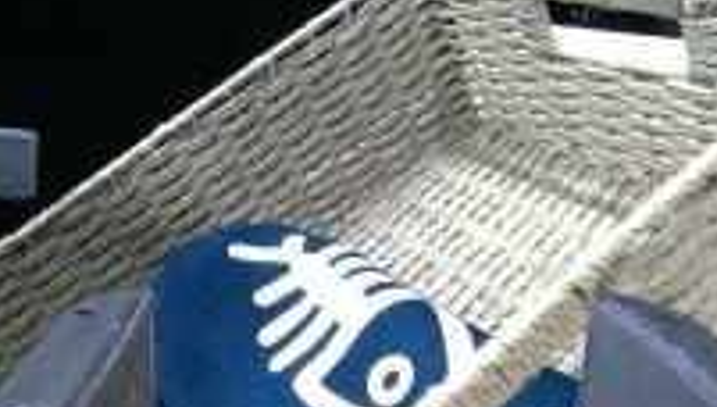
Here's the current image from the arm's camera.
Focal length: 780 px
Okay, the point at (x=436, y=137) versus the point at (x=98, y=348): which one's closer to the camera? Looks like the point at (x=98, y=348).
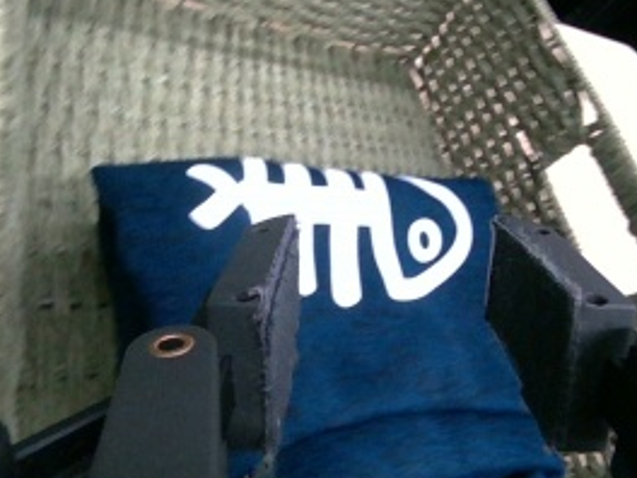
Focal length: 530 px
Okay, the point at (x=483, y=13) versus the point at (x=421, y=476): which one's closer to the camera? Looks like the point at (x=421, y=476).
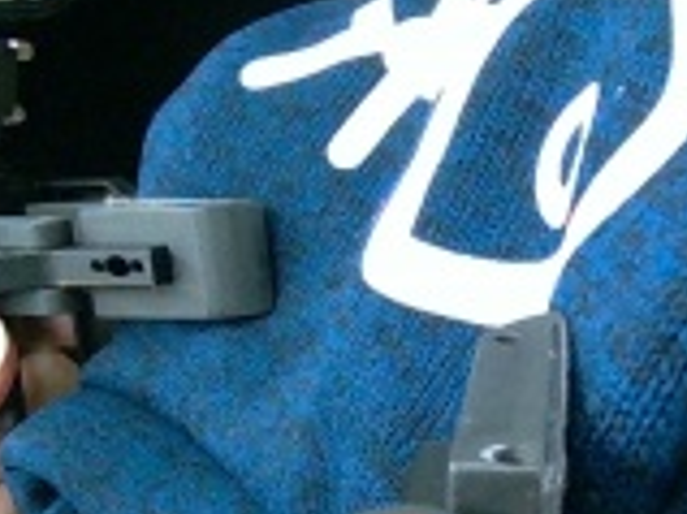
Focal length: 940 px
Okay, the point at (x=658, y=114) versus the point at (x=313, y=174): which one's closer to the camera? Looks like the point at (x=658, y=114).
